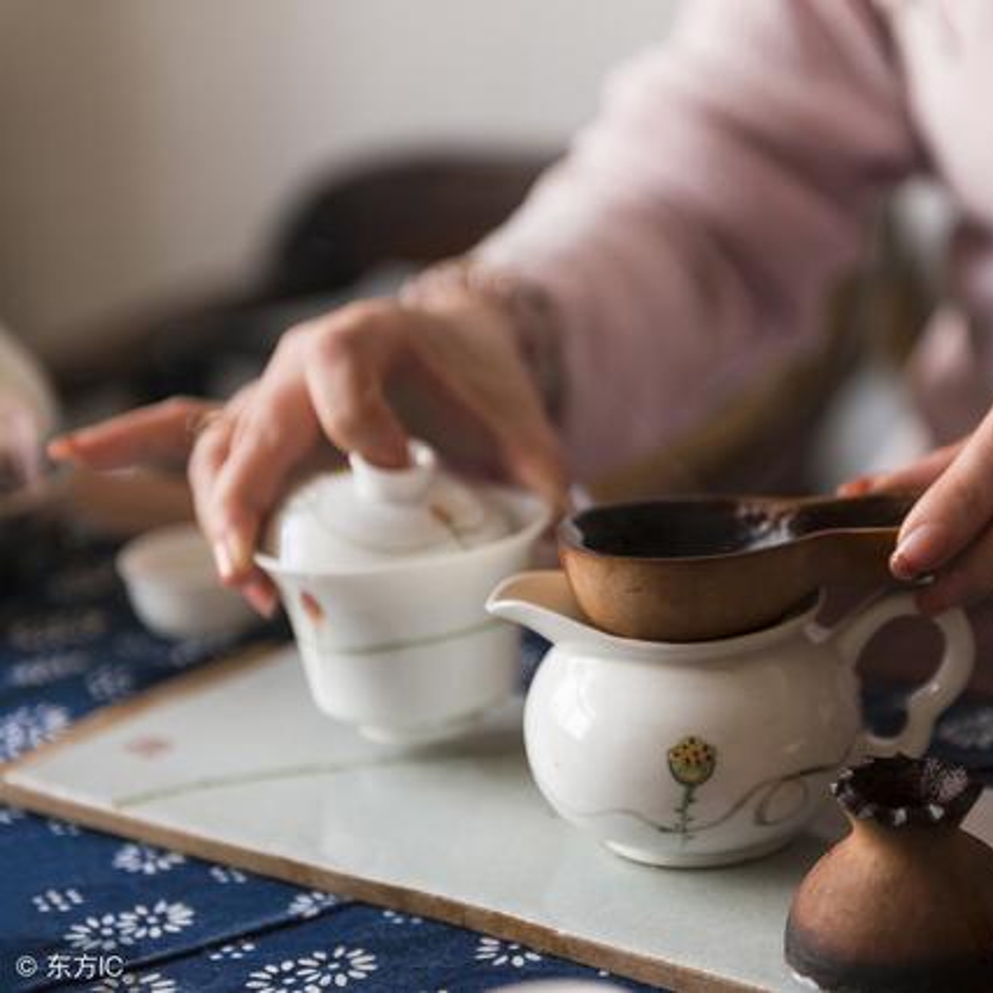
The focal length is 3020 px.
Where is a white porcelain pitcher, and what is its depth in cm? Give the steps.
Position in the image: (705, 722)
Edges: (524, 731), (961, 689)
Apparent span = √((961 - 524)² + (731 - 689)²) = 439 px
True span ≈ 12.0 cm
Depth = focal length × true span / apparent span = 3020 × 12.0 / 439 = 82.6 cm
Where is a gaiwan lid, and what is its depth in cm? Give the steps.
Position in the image: (382, 517)
Edges: (266, 531), (498, 503)
Apparent span = √((498 - 266)² + (531 - 503)²) = 234 px
True span ≈ 7.1 cm
Depth = focal length × true span / apparent span = 3020 × 7.1 / 234 = 91.6 cm
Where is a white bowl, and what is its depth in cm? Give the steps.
Position in the image: (180, 584)
Edges: (129, 543), (233, 633)
Apparent span = √((233 - 129)² + (633 - 543)²) = 138 px
True span ≈ 4.9 cm
Depth = focal length × true span / apparent span = 3020 × 4.9 / 138 = 107.2 cm
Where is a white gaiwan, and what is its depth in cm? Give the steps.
Position in the image: (401, 594)
Edges: (382, 468), (422, 740)
Apparent span = √((422 - 382)² + (740 - 468)²) = 275 px
True span ≈ 8.4 cm
Depth = focal length × true span / apparent span = 3020 × 8.4 / 275 = 92.2 cm
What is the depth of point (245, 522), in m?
0.929
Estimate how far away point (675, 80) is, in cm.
119.4
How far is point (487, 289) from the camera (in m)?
1.085
